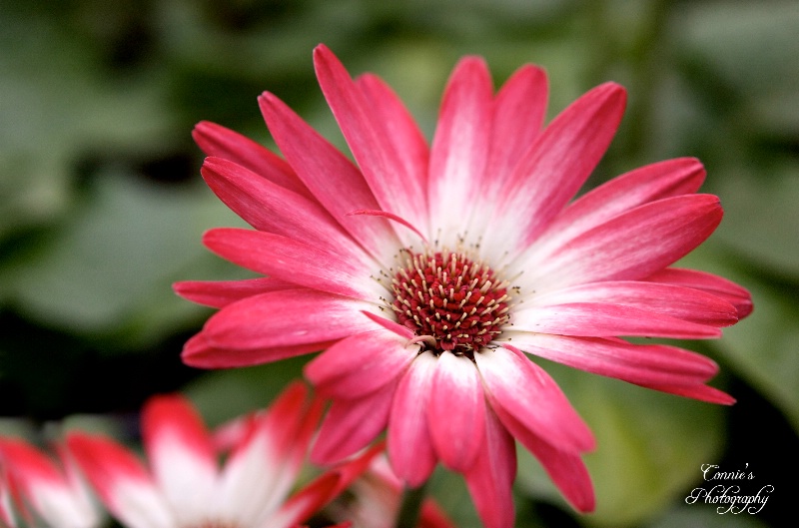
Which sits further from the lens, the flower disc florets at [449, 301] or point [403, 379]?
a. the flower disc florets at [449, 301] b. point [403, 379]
a
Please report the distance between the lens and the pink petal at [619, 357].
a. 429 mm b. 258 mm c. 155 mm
c
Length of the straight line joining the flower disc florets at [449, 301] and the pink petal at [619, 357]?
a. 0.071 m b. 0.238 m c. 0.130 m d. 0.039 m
d
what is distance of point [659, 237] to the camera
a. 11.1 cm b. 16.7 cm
b
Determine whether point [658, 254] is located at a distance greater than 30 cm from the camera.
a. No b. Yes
a
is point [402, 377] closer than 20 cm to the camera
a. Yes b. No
a
